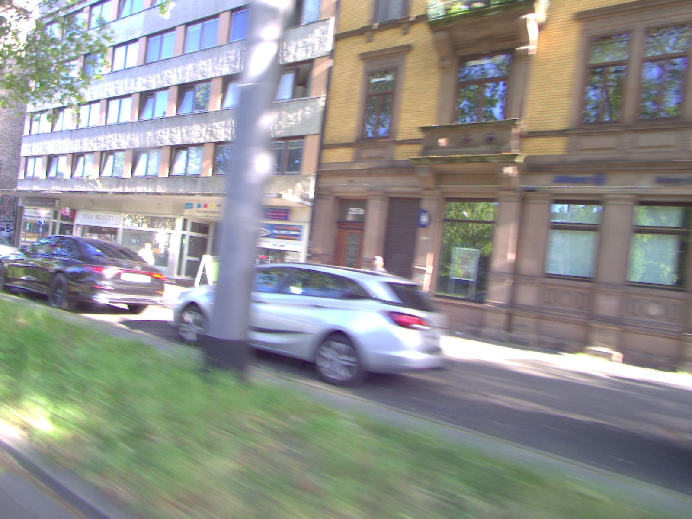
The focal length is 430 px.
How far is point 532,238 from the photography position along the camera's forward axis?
11.8 metres

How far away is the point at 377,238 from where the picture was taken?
1421 centimetres

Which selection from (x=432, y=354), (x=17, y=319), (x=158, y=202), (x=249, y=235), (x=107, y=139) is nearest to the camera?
(x=249, y=235)

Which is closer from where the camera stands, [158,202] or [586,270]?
[586,270]

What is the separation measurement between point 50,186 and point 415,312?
27596 mm

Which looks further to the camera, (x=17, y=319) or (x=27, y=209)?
(x=27, y=209)

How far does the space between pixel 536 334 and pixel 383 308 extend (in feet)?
26.3

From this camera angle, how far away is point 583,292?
11.3m

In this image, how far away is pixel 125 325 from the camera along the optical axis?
25.1 ft

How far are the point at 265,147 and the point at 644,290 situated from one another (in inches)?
405

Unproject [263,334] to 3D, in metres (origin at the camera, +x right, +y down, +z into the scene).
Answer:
(-1.15, 0.99, 5.86)

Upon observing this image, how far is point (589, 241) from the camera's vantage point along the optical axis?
38.3 feet

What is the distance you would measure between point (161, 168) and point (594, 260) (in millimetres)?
17799

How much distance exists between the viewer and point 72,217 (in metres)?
23.5

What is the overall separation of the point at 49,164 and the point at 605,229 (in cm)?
2934

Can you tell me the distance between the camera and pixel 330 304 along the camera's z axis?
218 inches

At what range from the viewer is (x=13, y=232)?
103ft

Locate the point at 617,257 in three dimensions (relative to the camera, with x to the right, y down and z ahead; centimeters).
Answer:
(668, -3, 1083)

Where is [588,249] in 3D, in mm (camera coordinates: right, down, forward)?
(6452, -239, 11666)

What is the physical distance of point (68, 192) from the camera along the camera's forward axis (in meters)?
21.0

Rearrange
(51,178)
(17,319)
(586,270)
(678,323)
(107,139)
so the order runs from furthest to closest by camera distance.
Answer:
1. (51,178)
2. (107,139)
3. (586,270)
4. (678,323)
5. (17,319)

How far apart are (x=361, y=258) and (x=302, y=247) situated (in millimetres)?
2210

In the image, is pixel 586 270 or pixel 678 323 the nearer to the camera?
pixel 678 323
